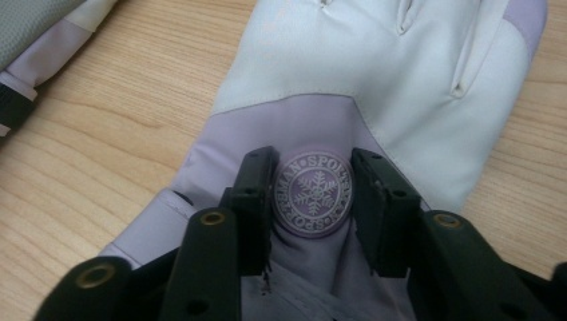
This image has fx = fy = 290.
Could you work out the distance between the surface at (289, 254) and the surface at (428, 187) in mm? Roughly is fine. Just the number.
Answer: 62
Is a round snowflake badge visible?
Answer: yes
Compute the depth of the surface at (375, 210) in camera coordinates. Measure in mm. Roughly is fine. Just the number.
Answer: 77
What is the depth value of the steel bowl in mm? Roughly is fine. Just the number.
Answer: steel bowl not visible
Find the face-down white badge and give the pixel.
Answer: no face-down white badge visible
